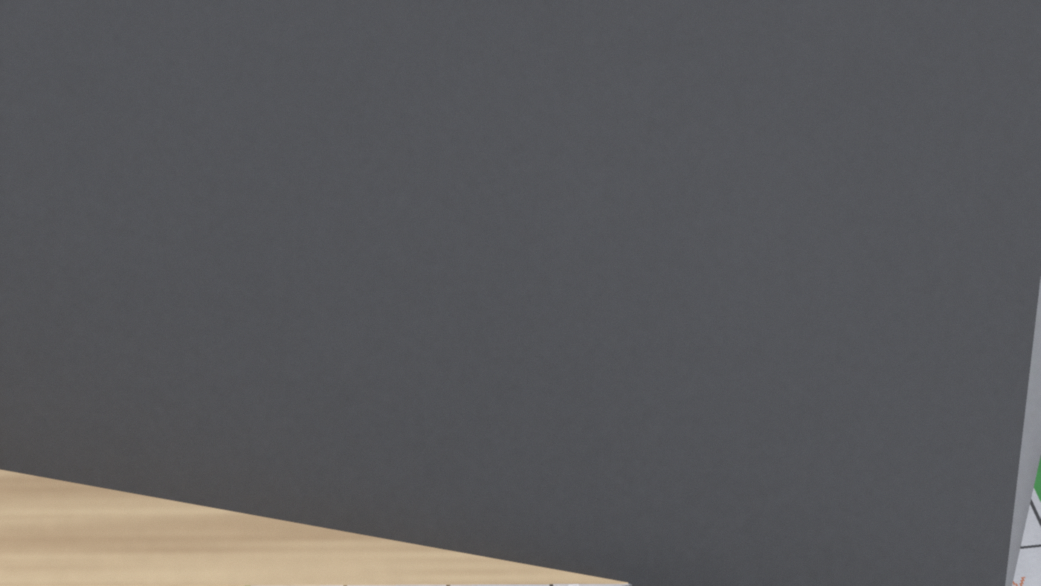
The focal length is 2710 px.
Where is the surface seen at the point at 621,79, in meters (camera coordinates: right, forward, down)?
(0.016, 0.435, -0.034)

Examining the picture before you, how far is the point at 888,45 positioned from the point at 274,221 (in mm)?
116

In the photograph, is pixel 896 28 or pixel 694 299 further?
pixel 694 299

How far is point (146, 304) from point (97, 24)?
57mm

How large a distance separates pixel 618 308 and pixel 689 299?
0.013 metres

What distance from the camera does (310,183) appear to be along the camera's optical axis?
0.464 meters

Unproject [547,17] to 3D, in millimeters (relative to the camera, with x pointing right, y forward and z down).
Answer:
(4, 432, -44)

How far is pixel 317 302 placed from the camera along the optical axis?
0.478 metres

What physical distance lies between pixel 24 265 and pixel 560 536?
109 millimetres

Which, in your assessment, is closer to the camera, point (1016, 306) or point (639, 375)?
point (1016, 306)

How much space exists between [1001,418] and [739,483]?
4.9cm

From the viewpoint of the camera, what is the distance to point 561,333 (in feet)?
1.531

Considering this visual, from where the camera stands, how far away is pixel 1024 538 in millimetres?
503

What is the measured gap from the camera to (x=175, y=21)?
17.85 inches

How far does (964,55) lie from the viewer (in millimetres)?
415

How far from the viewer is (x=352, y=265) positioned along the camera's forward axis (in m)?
0.471

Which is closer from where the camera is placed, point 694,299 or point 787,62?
point 787,62

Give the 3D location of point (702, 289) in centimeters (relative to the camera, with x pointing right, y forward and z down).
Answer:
(3.0, 45.3, -0.1)

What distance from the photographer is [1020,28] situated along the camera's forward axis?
41.0 centimetres

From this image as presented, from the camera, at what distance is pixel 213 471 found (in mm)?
508

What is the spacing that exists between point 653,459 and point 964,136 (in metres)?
0.088
